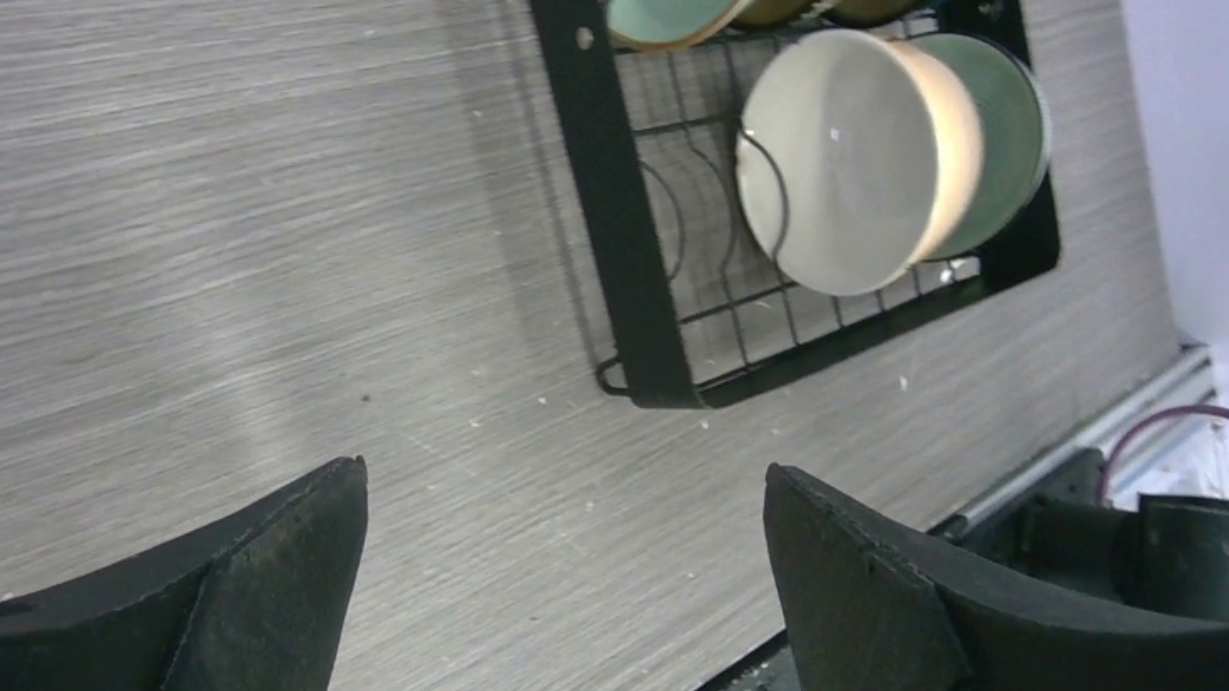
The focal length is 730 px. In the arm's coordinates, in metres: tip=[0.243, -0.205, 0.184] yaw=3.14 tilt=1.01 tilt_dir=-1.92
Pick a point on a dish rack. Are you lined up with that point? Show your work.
Dish rack: pixel (719, 328)
Going straight down, the gripper lands at: (370, 446)
Gap right in the image ≈ 0.181 m
Gap up in the image ≈ 0.059 m
Image right, in the arm's axes = (cos(yaw), sin(yaw)) = (cos(3.14), sin(3.14)) = (-1.000, 0.002)
Image up, in the arm's axes = (-sin(yaw), cos(yaw)) = (-0.002, -1.000)
Move = gap right × image right + gap up × image up = 0.181 × (-1.000, 0.002) + 0.059 × (-0.002, -1.000) = (-0.181, -0.059) m
Target = tip + move = (0.243, -0.205) + (-0.181, -0.059) = (0.062, -0.264) m
Length of the move = √((-0.181)² + (-0.059)²) = 0.190 m
Lined up (within 0.02 m)? 0.190 ≥ 0.02, so no
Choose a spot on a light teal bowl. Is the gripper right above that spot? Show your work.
Light teal bowl: pixel (995, 77)
Going straight down, the gripper lands at: (370, 446)
Gap right in the image ≈ 0.256 m
Gap up in the image ≈ 0.168 m
Image right, in the arm's axes = (cos(yaw), sin(yaw)) = (cos(3.14), sin(3.14)) = (-1.000, 0.002)
Image up, in the arm's axes = (-sin(yaw), cos(yaw)) = (-0.002, -1.000)
Move = gap right × image right + gap up × image up = 0.256 × (-1.000, 0.002) + 0.168 × (-0.002, -1.000) = (-0.256, -0.167) m
Target = tip + move = (0.243, -0.205) + (-0.256, -0.167) = (-0.013, -0.372) m
Length of the move = √((-0.256)² + (-0.167)²) = 0.306 m
Lined up (within 0.02 m)? 0.306 ≥ 0.02, so no
